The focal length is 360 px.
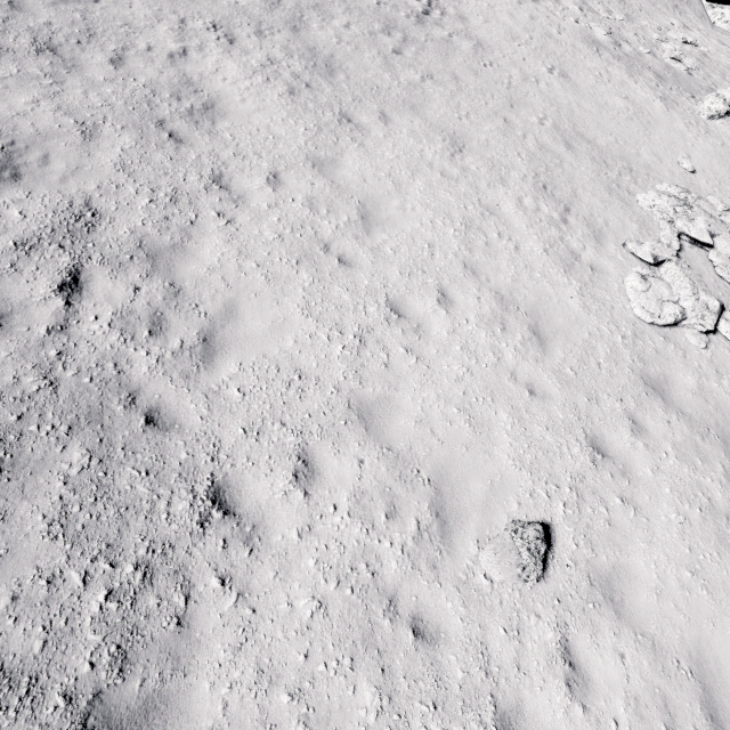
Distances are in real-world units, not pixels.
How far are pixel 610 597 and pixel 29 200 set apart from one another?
10220 mm

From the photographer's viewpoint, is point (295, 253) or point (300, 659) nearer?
point (300, 659)

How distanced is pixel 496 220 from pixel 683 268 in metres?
4.49

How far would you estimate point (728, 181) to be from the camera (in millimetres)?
12406

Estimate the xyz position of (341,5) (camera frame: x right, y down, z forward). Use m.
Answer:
(-0.77, -11.92, 12.09)

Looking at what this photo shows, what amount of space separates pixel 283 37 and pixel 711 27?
126ft

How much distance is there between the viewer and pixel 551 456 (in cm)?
595

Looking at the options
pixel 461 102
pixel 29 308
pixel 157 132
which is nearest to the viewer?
pixel 29 308

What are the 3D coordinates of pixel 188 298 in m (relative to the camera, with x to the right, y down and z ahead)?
(-2.73, -1.04, 5.66)

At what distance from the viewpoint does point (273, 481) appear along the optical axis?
15.6 feet

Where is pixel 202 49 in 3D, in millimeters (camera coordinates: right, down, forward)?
(-3914, -7594, 8789)

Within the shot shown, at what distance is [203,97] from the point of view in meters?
8.02

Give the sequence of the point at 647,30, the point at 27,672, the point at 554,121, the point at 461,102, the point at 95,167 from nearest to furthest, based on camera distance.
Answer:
the point at 27,672
the point at 95,167
the point at 461,102
the point at 554,121
the point at 647,30

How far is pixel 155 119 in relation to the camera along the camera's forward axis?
7.19 meters

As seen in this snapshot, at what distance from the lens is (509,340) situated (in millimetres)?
6957

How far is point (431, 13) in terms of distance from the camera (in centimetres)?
1380

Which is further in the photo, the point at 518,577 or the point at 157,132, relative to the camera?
the point at 157,132

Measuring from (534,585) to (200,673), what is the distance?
13.6 feet

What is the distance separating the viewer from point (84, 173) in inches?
238

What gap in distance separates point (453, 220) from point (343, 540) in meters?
6.96

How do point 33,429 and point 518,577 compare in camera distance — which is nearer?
point 33,429

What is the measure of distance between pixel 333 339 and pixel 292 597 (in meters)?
3.60

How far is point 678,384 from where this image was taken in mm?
7371
